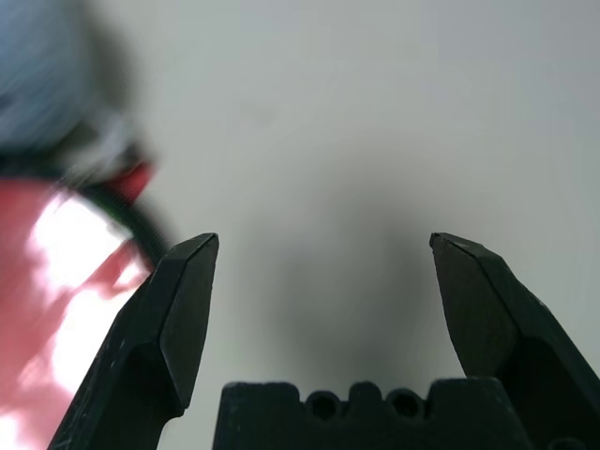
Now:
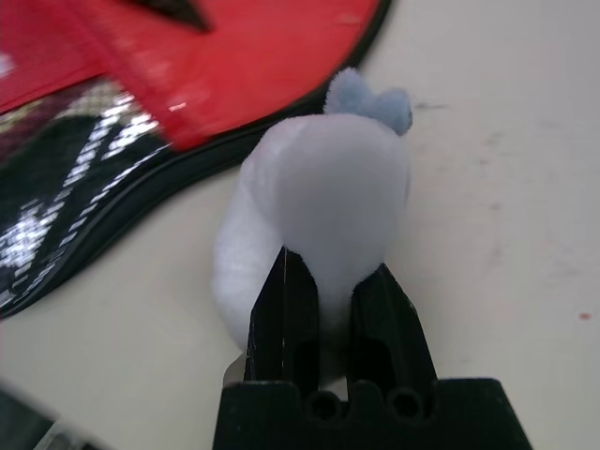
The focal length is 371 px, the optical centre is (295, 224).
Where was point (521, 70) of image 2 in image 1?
[345, 376]
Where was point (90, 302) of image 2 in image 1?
out of view
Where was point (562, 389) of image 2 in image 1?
out of view
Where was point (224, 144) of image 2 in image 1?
out of view
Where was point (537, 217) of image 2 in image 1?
out of view
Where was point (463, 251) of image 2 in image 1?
out of view
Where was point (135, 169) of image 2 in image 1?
out of view
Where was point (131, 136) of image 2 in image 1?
out of view
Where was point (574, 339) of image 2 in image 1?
out of view
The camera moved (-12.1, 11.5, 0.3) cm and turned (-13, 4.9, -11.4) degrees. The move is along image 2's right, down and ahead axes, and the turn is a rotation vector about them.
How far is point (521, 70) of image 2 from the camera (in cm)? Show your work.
In image 1: (345, 376)
Lens distortion: small
Corrected for the turn = (345, 376) rotated by (13, -4.9, 11.4) degrees = (290, 288)
Disparity in x = 290 - 521 = -231 px
Pixels from centre = 290 - 295 = -5 px
Depth = (focal length * move right - pixels from centre * move ahead) / disparity = (371 * (-12.1) - (-5) * 0.3) / (-231) = (-4489.1 - (-1.5)) / (-231) = -4487.6 / (-231) = 19.4 cm
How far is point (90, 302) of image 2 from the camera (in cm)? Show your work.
In image 1: out of view, so can't triangulate
Depth by eye: about 15.1 cm
